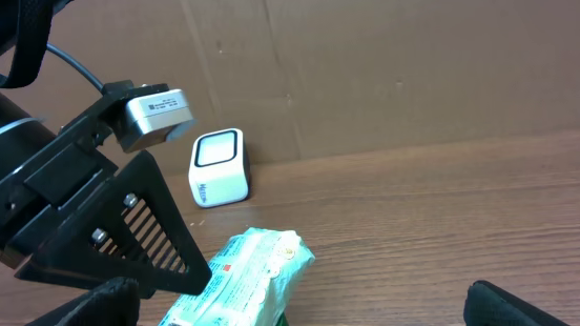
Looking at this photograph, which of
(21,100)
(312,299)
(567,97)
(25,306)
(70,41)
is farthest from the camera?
(21,100)

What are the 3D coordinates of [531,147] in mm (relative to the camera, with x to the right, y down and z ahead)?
(366, -23, 500)

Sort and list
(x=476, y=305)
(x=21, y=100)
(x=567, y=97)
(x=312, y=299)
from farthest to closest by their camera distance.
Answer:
(x=21, y=100) → (x=567, y=97) → (x=312, y=299) → (x=476, y=305)

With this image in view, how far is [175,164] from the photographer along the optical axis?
74.3cm

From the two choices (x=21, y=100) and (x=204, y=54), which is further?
(x=21, y=100)

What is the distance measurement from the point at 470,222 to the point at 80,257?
14.85 inches

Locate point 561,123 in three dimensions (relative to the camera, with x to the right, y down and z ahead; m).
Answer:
(0.431, -0.063, 0.520)

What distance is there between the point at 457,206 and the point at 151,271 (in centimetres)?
36.6

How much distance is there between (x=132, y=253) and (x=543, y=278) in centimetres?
33.2

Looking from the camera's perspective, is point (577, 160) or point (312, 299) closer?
point (312, 299)

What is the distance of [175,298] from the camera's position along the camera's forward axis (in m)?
0.379

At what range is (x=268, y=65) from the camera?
0.597 metres

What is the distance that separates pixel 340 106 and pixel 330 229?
25.1 centimetres

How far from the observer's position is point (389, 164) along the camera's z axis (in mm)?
555

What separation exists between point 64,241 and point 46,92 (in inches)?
30.22

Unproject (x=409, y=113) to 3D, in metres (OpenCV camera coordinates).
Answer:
(0.203, -0.085, 0.573)

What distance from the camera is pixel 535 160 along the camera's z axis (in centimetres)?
46.4

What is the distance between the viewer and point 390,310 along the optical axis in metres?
0.299

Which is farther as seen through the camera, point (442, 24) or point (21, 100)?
point (21, 100)

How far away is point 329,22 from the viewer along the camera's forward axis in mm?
541

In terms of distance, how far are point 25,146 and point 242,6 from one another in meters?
0.469

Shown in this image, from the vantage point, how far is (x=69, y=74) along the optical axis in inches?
28.15

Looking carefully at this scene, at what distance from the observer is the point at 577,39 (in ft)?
1.534
